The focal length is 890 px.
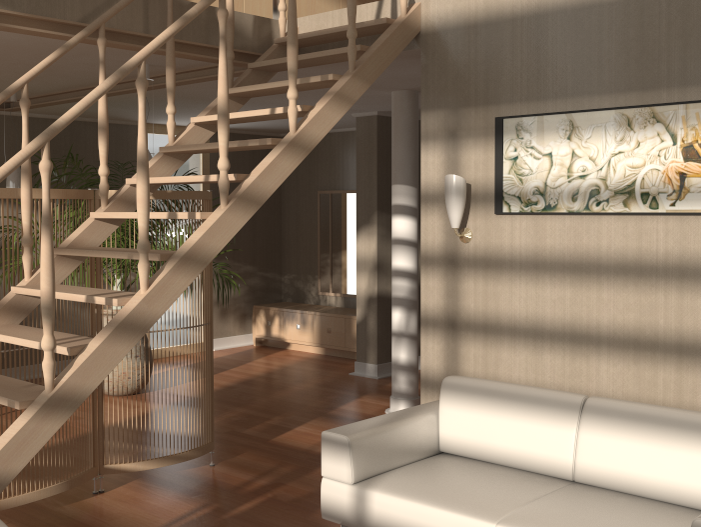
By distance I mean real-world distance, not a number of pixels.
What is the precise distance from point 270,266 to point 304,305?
0.70 metres

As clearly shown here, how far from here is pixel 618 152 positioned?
405 centimetres

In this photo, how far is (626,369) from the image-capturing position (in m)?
4.09

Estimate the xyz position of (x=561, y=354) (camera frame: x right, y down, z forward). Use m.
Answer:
(1.02, 0.44, 4.31)

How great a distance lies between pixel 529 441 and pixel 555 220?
42.7 inches

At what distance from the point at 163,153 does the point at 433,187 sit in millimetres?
1456

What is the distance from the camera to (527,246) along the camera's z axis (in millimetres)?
4401

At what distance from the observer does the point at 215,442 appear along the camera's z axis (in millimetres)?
5851

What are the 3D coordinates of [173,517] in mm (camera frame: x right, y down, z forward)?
(-887, 1268, 4437)

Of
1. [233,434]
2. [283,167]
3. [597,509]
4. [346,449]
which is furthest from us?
[233,434]

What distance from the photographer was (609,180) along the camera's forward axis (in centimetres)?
409

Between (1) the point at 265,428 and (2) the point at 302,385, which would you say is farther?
(2) the point at 302,385

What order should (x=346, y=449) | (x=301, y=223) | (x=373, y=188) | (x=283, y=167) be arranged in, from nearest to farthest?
(x=346, y=449), (x=283, y=167), (x=373, y=188), (x=301, y=223)

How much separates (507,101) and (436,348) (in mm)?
1358

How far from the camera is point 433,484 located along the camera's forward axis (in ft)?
12.1

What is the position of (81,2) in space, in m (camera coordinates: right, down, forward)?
(-1.36, -1.31, 4.41)

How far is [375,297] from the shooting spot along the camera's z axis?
8.03 m

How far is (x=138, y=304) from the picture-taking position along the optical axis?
11.4 feet

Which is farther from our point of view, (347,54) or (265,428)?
(265,428)

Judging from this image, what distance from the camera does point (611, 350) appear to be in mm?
4136

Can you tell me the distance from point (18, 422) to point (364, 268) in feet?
16.9

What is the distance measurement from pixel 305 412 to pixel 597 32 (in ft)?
12.2
